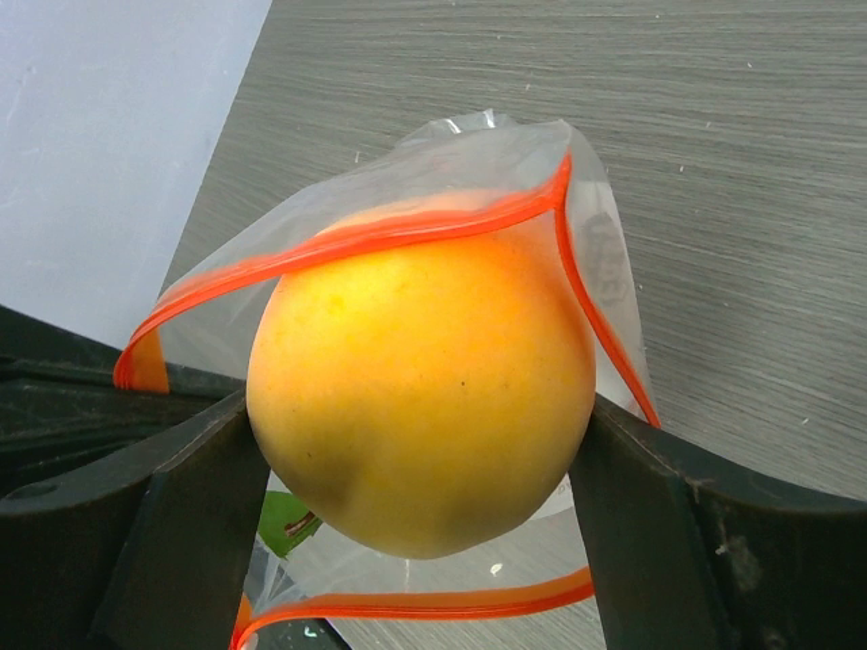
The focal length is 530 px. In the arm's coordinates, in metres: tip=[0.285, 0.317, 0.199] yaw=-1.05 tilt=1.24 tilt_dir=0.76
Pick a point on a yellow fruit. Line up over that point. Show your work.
Yellow fruit: pixel (423, 375)
Spot straight below the gripper: (418, 394)
Offset right in the picture ~ 0.031 m
Offset up in the picture ~ -0.005 m, ignoring height (the point only appears above the landing spot because of the viewpoint)
Picture right, in the arm's axes = (cos(yaw), sin(yaw)) = (cos(-1.05), sin(-1.05)) = (0.498, -0.867)
Picture up, in the arm's axes = (-sin(yaw), cos(yaw)) = (0.867, 0.498)
Move = offset right * picture right + offset up * picture up = 0.031 * (0.498, -0.867) + (-0.005) * (0.867, 0.498) = (0.011, -0.029) m
Target = tip + move = (0.285, 0.317) + (0.011, -0.029) = (0.296, 0.288) m
Distance to move = sqrt(0.011**2 + (-0.029)**2) = 0.031 m
Already lined up (within 0.02 m)? 0.031 >= 0.02, so no
